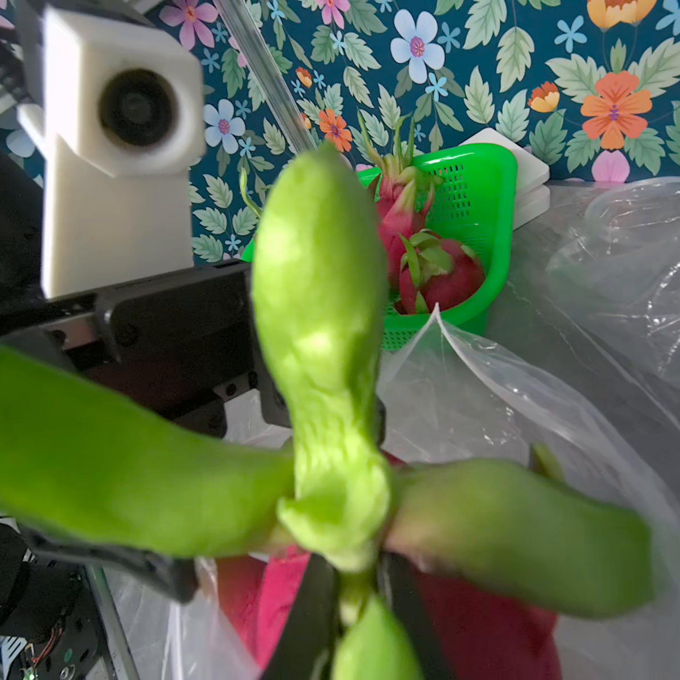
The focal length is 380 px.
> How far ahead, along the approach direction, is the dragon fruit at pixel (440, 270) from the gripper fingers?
About 272 millimetres.
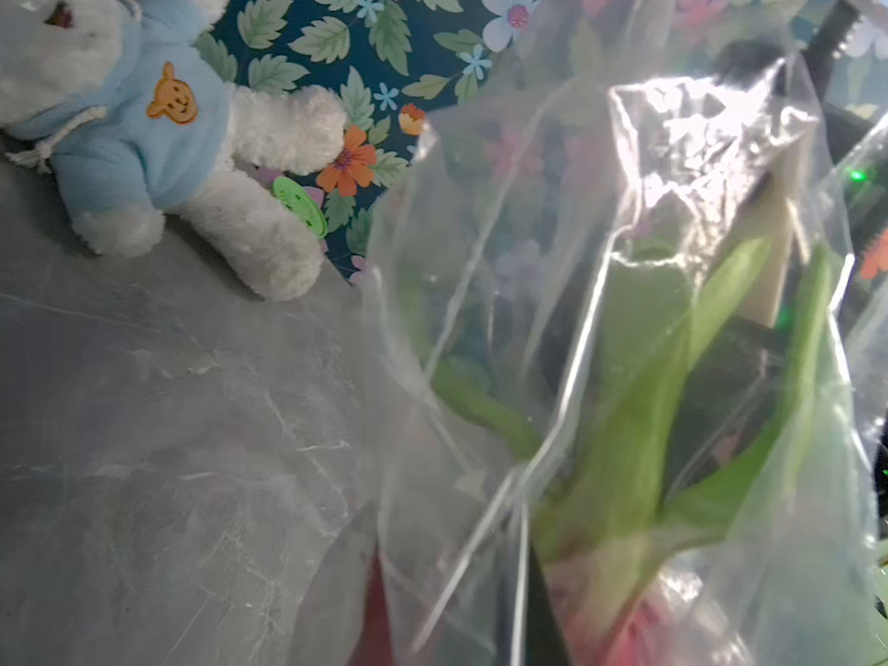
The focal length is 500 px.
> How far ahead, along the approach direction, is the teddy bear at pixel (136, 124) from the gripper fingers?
About 272 millimetres.
